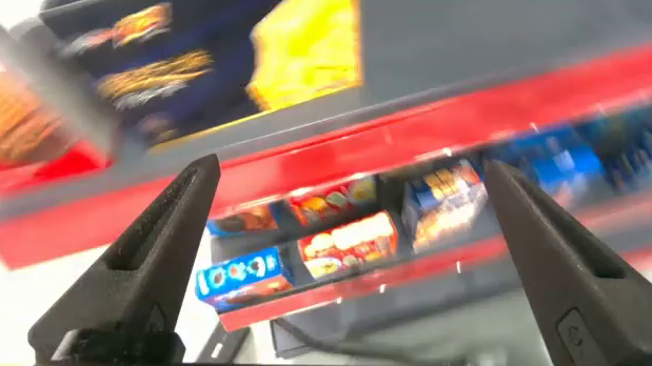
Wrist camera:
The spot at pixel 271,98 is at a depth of 23 cm.
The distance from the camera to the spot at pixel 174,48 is 18 cm.
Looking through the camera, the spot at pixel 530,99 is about 24 cm away.
